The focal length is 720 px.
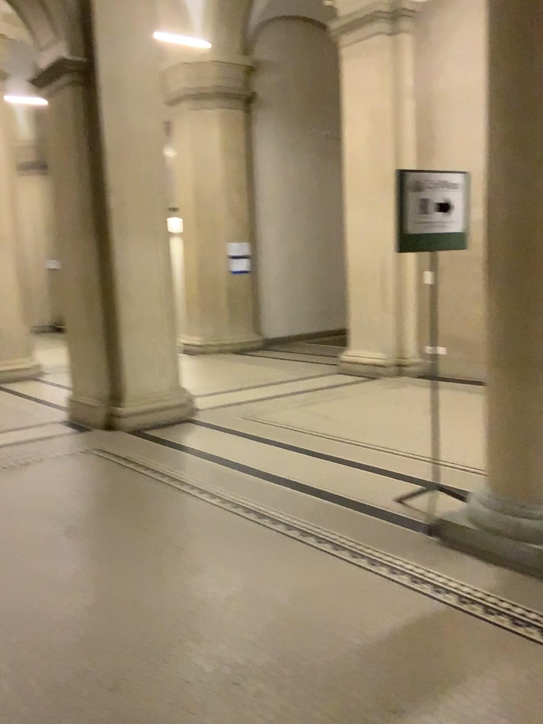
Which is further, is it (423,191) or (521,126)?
(423,191)

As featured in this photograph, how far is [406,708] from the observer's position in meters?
2.26

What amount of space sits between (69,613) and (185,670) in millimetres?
715

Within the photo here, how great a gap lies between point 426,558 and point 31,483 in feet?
9.12

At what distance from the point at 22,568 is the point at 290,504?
5.11 feet

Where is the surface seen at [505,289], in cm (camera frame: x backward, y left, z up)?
(-345, -110, 34)

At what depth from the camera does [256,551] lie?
11.7 feet

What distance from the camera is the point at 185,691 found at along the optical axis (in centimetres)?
240

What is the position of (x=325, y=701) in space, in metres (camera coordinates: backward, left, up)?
(-2.32, -0.17, -1.09)

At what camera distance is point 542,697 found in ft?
7.56

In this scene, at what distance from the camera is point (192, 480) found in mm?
4824

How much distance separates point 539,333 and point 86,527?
2557 mm

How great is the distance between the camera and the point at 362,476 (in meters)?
4.70

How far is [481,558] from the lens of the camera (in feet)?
11.0

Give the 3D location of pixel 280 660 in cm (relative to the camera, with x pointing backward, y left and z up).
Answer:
(-256, -3, -106)

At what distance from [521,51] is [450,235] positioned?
3.02 feet

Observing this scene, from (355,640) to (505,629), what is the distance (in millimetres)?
566

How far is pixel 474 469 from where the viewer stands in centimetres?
468

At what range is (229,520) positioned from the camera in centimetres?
403
